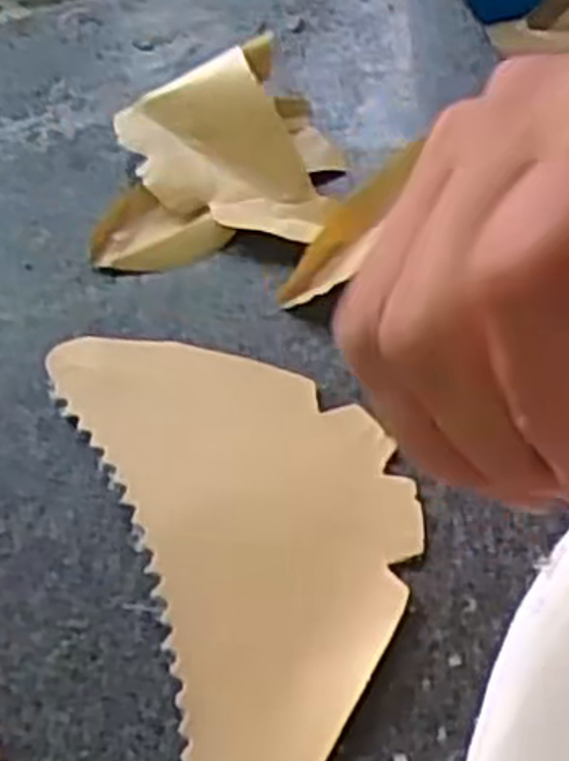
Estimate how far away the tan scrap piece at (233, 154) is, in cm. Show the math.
Edge pixels: (267, 35), (95, 268)
Real size ≈ 9.6 cm
Size in the image = sqrt((267 - 95)^2 + (268 - 35)^2) = 290 px
Focal length ≈ 1050 px
Depth = focal length * real size / size in the image = 1050 * 9.6 / 290 = 34.8 cm
